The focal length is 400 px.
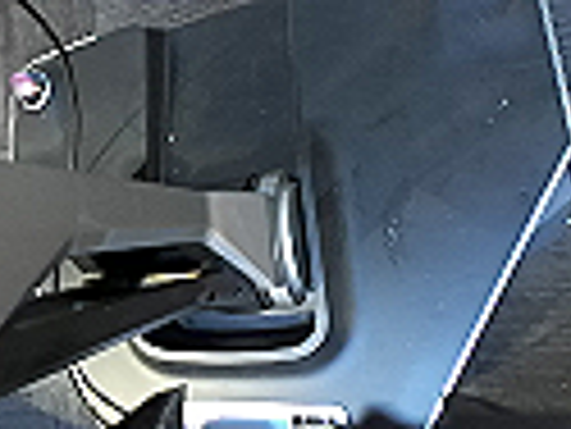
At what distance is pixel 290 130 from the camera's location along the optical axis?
1.502 ft

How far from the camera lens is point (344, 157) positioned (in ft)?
1.350

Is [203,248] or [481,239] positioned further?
[481,239]

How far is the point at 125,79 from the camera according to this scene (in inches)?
19.61

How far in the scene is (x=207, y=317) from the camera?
1.440ft

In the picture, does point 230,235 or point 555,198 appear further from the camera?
point 555,198

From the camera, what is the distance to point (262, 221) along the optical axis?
1.040 feet

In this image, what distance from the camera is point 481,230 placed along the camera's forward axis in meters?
0.373

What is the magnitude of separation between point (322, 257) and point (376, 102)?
0.166m

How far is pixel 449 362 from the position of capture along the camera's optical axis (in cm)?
36.4

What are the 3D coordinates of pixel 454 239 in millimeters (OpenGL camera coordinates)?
(152, -23, -377)

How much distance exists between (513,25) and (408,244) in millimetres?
224

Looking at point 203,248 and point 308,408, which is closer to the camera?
point 203,248

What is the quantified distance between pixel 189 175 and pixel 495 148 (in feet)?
1.058

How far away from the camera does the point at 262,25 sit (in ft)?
1.651

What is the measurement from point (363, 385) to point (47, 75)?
0.554 metres

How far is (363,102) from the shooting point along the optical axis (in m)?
0.416

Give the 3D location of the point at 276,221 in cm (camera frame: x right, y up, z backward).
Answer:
(-0.8, -0.6, -33.9)

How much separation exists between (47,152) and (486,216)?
20.82 inches

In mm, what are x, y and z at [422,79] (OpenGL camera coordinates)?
(133, 132, -403)

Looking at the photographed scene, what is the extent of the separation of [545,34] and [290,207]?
279 millimetres
